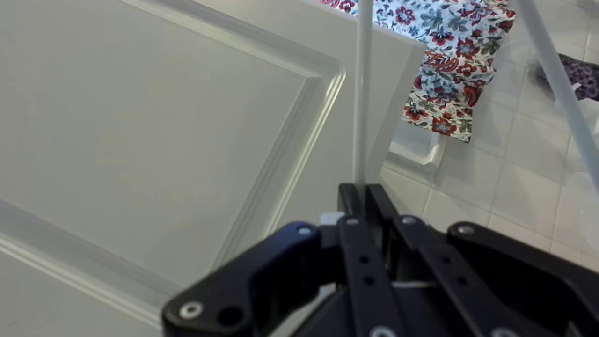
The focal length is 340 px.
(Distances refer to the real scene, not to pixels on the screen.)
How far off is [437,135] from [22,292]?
595 millimetres

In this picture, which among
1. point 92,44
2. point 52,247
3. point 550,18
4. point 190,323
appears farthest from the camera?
point 550,18

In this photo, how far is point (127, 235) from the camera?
0.844 ft

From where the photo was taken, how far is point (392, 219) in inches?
5.19

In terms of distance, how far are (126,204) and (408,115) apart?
49.2 cm

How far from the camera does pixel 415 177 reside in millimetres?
626

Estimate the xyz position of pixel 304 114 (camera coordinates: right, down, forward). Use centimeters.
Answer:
(0.3, -4.7, 30.0)

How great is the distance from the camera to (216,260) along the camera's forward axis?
0.257 meters

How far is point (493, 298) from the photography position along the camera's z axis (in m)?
0.080

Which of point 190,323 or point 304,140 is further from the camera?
point 304,140

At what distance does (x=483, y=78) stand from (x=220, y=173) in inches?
21.43

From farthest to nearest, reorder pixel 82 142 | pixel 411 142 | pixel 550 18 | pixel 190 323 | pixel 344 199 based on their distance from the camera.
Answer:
pixel 550 18, pixel 411 142, pixel 82 142, pixel 344 199, pixel 190 323

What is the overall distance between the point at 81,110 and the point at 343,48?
0.235 meters

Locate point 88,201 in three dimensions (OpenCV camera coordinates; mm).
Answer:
(-163, 25, 263)

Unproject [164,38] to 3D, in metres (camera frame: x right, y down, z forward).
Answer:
(-0.125, -0.119, 0.313)

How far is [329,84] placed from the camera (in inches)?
12.33

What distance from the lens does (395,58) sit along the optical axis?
12.76 inches

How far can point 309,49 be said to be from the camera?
0.320 metres

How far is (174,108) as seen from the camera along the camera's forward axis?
0.293 metres

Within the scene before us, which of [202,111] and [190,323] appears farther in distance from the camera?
[202,111]

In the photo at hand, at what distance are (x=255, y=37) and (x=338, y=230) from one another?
0.250 meters

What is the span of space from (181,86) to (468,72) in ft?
1.752

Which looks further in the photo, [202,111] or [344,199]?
[202,111]
